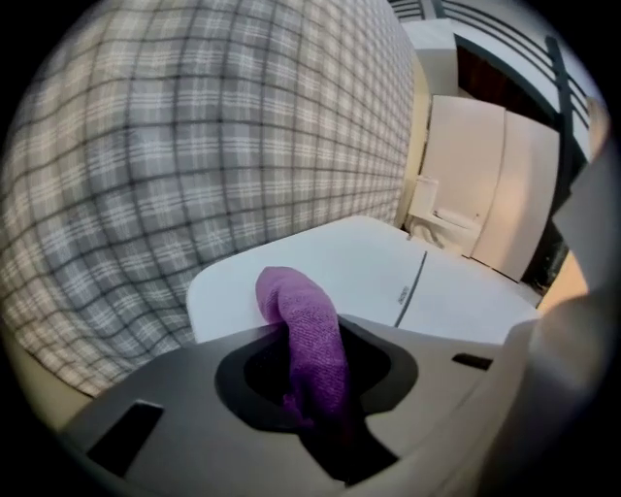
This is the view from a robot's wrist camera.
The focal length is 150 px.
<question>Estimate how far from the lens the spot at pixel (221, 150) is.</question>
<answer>Estimated at 19.4 cm.</answer>
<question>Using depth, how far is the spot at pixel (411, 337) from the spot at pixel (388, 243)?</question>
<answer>Best guess: 29.9 cm.</answer>
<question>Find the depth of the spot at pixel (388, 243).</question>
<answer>It's roughly 32.7 cm from the lens.</answer>
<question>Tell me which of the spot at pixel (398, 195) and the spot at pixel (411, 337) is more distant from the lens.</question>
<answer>I think the spot at pixel (398, 195).</answer>
